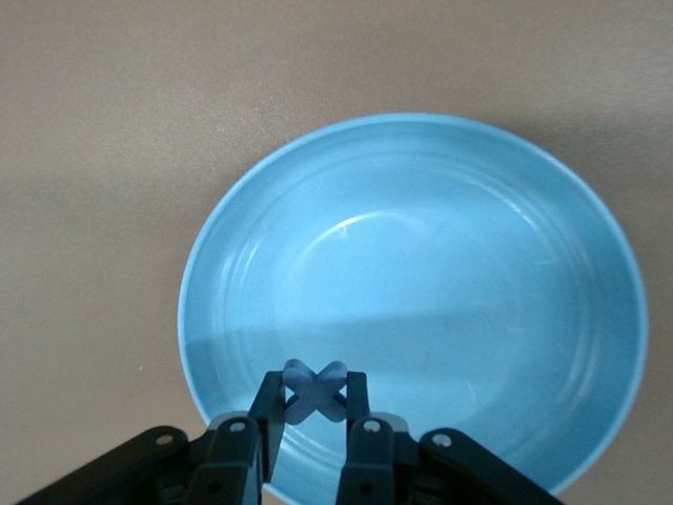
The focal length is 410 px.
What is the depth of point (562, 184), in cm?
15.4
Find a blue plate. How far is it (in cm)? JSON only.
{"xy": [424, 251], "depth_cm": 18.7}
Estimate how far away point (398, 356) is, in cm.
20.1
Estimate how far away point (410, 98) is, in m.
0.176
